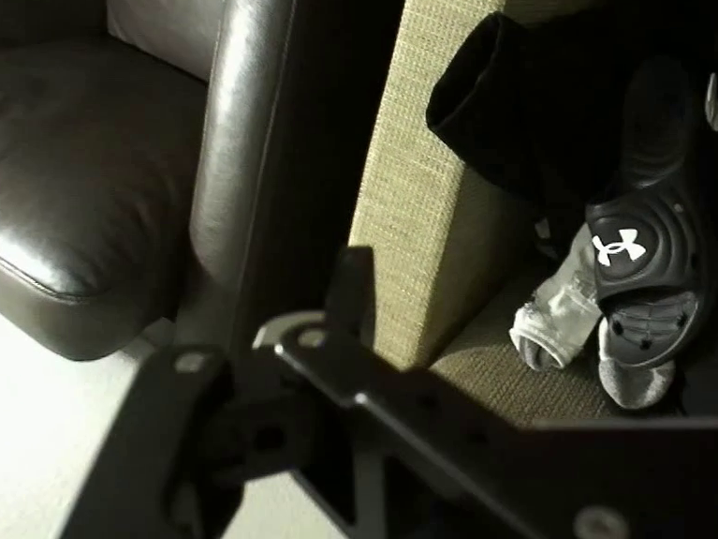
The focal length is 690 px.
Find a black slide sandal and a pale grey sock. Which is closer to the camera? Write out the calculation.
Black slide sandal: at (654, 238), depth ≈ 57.6 cm
Pale grey sock: at (556, 319), depth ≈ 65.4 cm
Depths: 57.6 < 65.4
Closer to the camera: black slide sandal
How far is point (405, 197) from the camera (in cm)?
67.7
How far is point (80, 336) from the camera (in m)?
0.802
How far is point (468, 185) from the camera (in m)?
0.660
